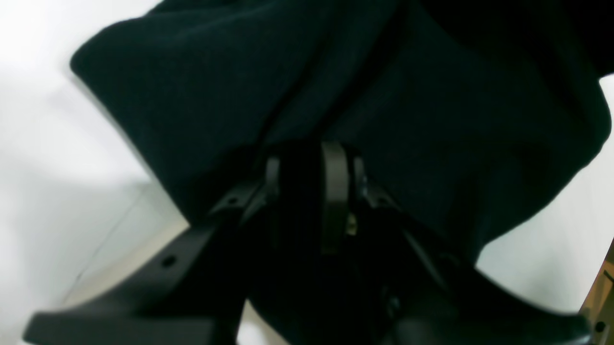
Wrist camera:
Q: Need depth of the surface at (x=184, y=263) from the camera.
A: Approximately 2.4 in.
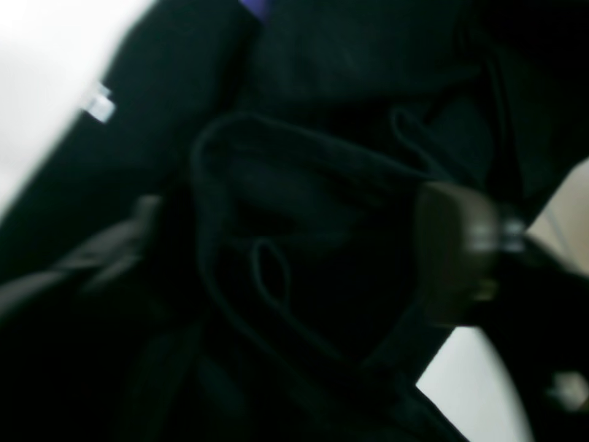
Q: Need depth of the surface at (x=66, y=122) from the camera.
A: Approximately 4.9 in.
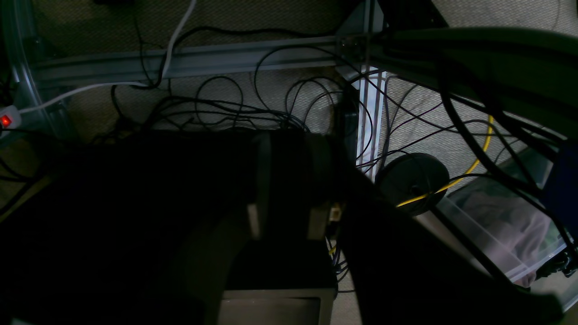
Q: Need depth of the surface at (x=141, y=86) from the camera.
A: Approximately 24.8 in.
